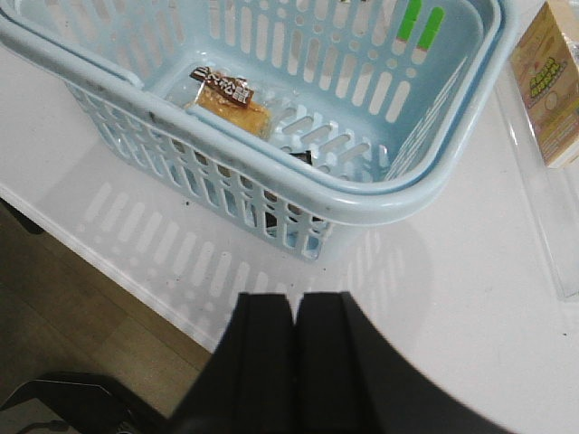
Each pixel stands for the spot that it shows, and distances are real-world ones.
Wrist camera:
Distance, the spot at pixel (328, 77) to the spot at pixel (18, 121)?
314 mm

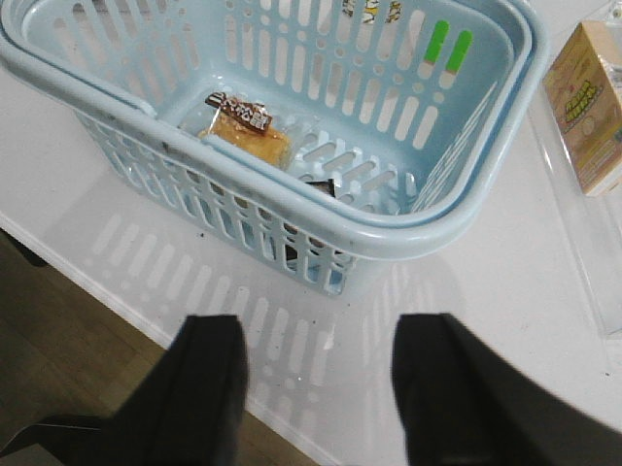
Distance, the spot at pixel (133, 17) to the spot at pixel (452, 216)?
299 mm

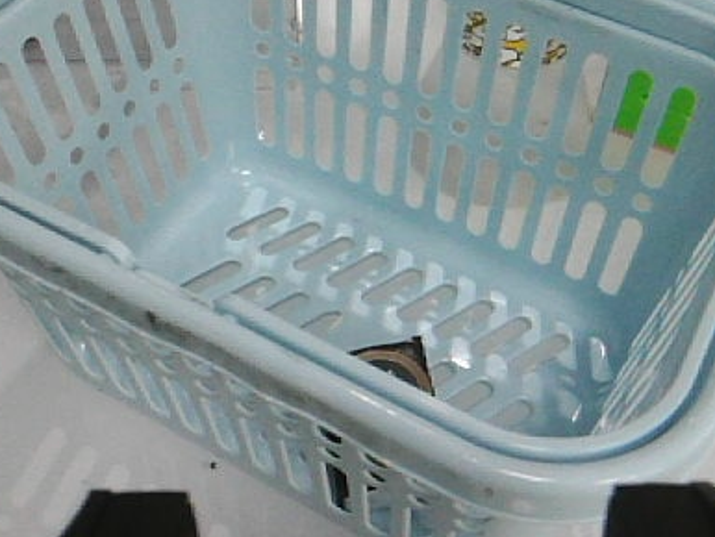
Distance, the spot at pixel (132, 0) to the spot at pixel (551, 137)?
201 mm

